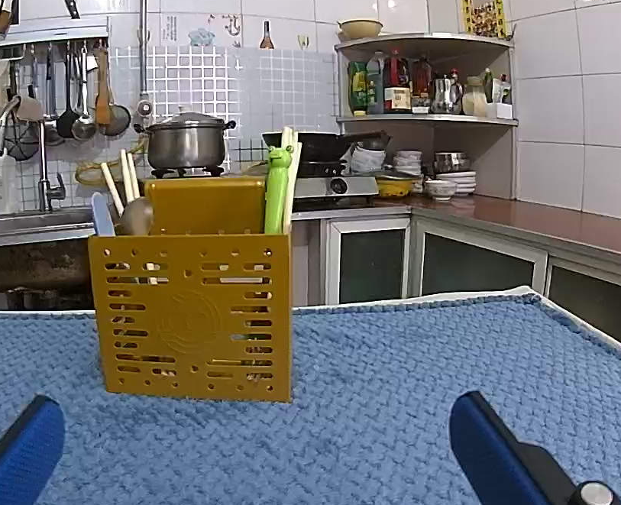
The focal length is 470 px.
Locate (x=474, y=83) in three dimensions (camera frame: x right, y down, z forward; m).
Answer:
(0.650, -0.648, 1.670)

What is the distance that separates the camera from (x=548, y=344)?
1.457 ft

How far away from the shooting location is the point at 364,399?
355 millimetres

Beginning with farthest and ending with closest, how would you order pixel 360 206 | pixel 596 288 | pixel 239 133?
pixel 239 133, pixel 360 206, pixel 596 288

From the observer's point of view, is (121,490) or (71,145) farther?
(71,145)

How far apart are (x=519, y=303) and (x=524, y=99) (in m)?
1.405

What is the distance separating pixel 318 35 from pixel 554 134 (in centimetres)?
104.6

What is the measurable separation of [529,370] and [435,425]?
0.138 m

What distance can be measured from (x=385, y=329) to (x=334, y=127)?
5.260ft

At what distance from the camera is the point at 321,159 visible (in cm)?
152.9

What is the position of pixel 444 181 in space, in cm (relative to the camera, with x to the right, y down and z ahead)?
(55.9, -29.1, 188.0)

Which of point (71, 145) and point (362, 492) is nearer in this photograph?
point (362, 492)

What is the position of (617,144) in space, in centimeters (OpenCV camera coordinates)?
(104.4, -36.0, 130.9)

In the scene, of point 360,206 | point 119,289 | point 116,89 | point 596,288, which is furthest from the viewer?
point 116,89

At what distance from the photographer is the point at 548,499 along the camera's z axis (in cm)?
6.6

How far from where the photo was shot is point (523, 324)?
0.501 meters

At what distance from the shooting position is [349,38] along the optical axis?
6.082 feet

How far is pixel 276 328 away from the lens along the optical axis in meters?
0.339

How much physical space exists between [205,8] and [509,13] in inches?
48.32

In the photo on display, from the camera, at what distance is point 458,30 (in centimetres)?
191.0

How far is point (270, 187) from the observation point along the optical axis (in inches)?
14.40

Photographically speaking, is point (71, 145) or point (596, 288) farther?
point (71, 145)

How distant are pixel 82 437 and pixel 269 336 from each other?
0.155m
